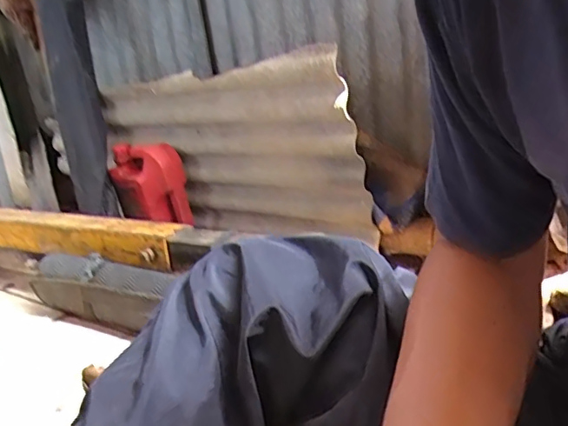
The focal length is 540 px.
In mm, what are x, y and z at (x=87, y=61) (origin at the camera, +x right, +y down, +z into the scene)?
(-506, -390, 1393)

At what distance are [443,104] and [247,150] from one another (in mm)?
807

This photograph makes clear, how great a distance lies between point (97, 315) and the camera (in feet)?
3.306

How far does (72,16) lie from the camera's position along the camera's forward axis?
1.286 meters

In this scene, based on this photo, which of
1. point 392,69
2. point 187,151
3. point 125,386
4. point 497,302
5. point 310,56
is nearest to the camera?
point 497,302

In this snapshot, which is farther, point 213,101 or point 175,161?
point 175,161

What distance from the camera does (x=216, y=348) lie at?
50.8 cm

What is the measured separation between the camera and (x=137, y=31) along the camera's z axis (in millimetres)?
1486

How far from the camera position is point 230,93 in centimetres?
105.2

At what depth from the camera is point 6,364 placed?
94.0cm

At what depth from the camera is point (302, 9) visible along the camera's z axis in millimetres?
1116

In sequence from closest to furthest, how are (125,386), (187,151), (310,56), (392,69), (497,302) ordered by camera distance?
(497,302)
(125,386)
(310,56)
(392,69)
(187,151)

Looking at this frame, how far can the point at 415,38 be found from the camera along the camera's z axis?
3.333ft

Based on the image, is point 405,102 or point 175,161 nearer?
point 405,102

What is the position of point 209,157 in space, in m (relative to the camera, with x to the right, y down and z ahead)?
(-0.163, -0.121, 1.189)

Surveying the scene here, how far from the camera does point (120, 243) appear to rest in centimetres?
104.6

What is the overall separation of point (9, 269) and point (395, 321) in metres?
1.233

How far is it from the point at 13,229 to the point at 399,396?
1.111m

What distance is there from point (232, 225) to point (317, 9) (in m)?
0.517

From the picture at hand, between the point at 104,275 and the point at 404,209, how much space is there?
1.927ft

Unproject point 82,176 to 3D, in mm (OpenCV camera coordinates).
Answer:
(-484, -86, 1299)

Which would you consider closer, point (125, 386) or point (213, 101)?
point (125, 386)

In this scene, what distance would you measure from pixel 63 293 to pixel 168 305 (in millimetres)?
586
